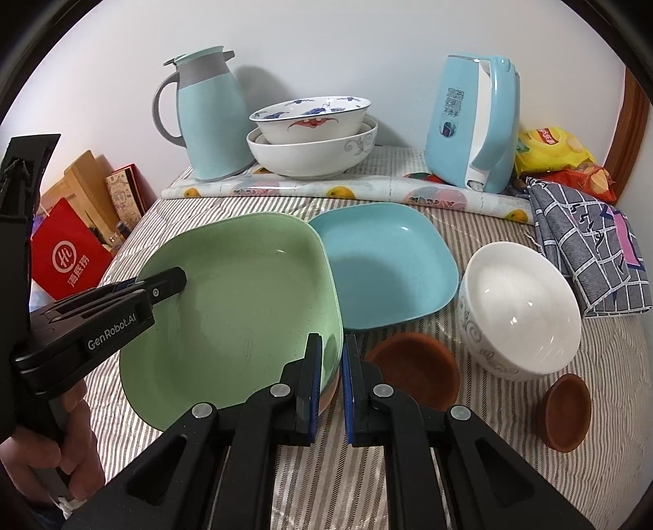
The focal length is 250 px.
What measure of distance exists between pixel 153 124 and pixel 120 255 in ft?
1.246

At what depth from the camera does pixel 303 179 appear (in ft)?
1.070

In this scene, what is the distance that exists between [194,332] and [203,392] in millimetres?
44

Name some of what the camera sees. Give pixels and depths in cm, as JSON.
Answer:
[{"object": "striped bed", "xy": [340, 486], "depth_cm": 13.7}, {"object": "green plate", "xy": [241, 294], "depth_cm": 16.5}, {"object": "blue plate", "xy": [388, 261], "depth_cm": 24.9}]

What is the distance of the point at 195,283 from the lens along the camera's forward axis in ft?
0.562

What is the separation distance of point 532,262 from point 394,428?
21.3cm

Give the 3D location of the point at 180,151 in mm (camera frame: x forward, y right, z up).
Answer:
(491, -382, 318)

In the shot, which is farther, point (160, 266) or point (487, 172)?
point (487, 172)

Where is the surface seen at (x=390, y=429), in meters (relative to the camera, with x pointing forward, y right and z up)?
(0.063, 0.017, -0.045)

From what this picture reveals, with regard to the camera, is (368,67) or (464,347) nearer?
(464,347)

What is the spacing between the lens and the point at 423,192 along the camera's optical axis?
285 mm

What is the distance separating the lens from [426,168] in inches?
14.22

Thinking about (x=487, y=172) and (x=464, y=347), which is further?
(x=487, y=172)

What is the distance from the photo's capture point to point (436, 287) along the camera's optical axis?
0.220 metres

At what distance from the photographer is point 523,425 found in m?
0.141

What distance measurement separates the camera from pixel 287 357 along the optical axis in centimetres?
13.9

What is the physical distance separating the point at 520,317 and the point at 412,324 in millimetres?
109

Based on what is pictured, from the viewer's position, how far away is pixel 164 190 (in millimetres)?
368
